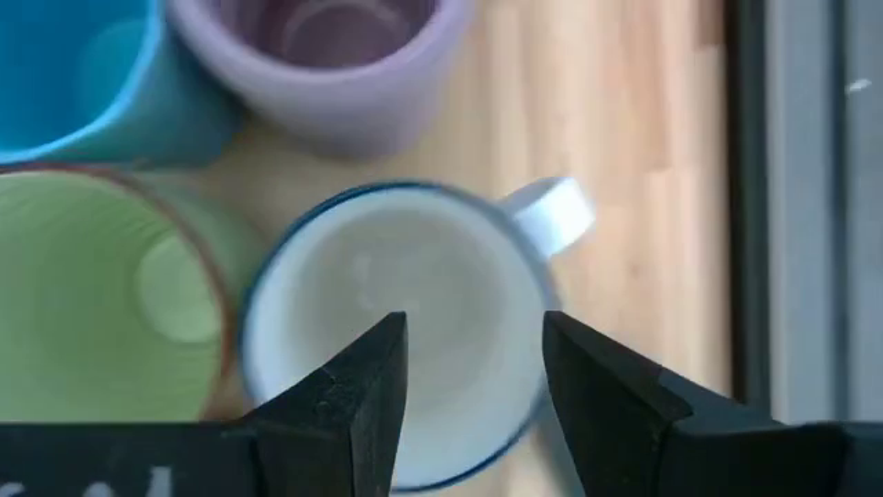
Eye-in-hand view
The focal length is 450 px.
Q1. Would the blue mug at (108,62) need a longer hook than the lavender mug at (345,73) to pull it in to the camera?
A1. Yes

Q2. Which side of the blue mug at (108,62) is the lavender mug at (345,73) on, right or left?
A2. Right

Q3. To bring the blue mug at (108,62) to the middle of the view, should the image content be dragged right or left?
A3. Right

